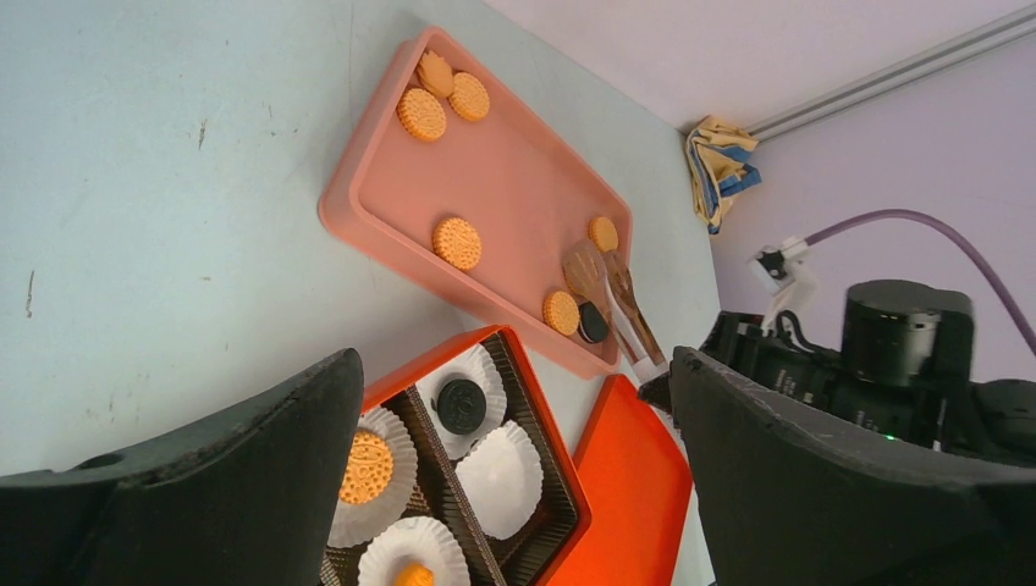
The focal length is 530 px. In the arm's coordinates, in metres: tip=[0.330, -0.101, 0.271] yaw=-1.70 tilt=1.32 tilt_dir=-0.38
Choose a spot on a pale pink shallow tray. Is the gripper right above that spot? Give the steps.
Pale pink shallow tray: pixel (501, 176)
Going straight down, the gripper lands at: (225, 424)
Error right in the image ≈ 0.210 m
Error up in the image ≈ 0.260 m
Image right, in the arm's axes = (cos(yaw), sin(yaw)) = (cos(-1.70), sin(-1.70)) = (-0.129, -0.992)
Image up, in the arm's axes = (-sin(yaw), cos(yaw)) = (0.992, -0.129)
Move = error right × image right + error up × image up = 0.210 × (-0.129, -0.992) + 0.260 × (0.992, -0.129) = (0.231, -0.242) m
Target = tip + move = (0.330, -0.101) + (0.231, -0.242) = (0.561, -0.343) m
Length of the move = √(0.231² + (-0.242)²) = 0.335 m
Lined up (within 0.02 m)? 0.335 ≥ 0.02, so no
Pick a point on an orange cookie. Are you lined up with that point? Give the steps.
Orange cookie: pixel (469, 98)
Going straight down, the gripper lands at: (225, 424)
Error right in the image ≈ 0.155 m
Error up in the image ≈ 0.317 m
Image right, in the arm's axes = (cos(yaw), sin(yaw)) = (cos(-1.70), sin(-1.70)) = (-0.129, -0.992)
Image up, in the arm's axes = (-sin(yaw), cos(yaw)) = (0.992, -0.129)
Move = error right × image right + error up × image up = 0.155 × (-0.129, -0.992) + 0.317 × (0.992, -0.129) = (0.294, -0.195) m
Target = tip + move = (0.330, -0.101) + (0.294, -0.195) = (0.624, -0.296) m
Length of the move = √(0.294² + (-0.195)²) = 0.353 m
Lined up (within 0.02 m)? 0.353 ≥ 0.02, so no
